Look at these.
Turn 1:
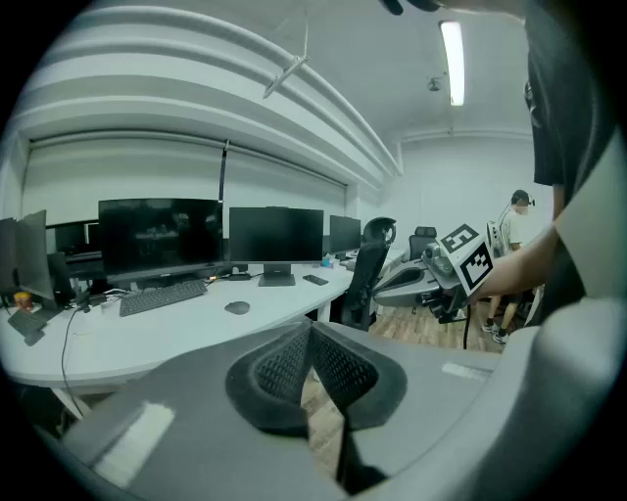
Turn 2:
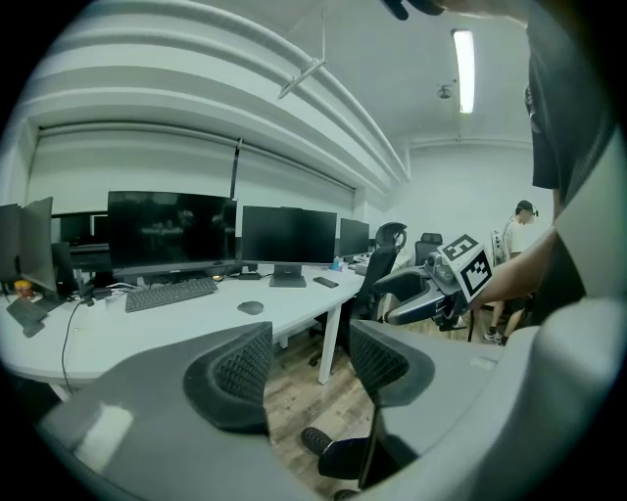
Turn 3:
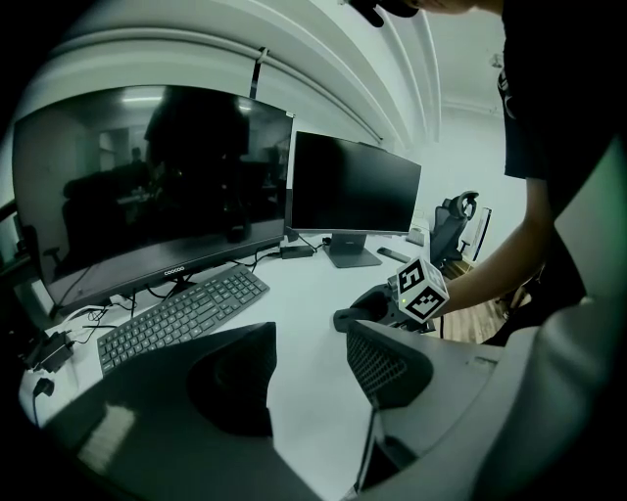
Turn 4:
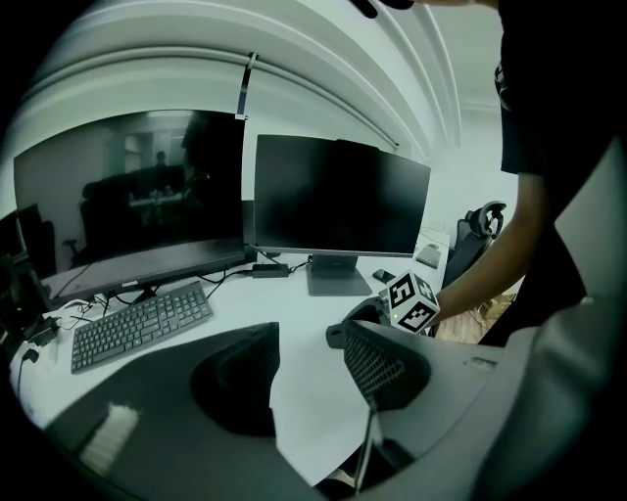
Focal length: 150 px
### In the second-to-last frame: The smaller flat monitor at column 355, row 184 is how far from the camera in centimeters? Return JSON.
{"answer_cm": 47.8}

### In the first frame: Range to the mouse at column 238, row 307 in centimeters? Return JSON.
{"answer_cm": 52.4}

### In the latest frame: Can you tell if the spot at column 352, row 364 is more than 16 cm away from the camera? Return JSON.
{"answer": false}

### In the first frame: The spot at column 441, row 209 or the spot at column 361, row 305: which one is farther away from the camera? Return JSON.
{"answer": "spot at column 441, row 209"}

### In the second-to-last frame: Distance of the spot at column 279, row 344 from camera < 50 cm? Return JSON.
{"answer": true}

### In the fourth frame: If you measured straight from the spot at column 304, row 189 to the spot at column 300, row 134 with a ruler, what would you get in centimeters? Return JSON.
{"answer_cm": 66.7}

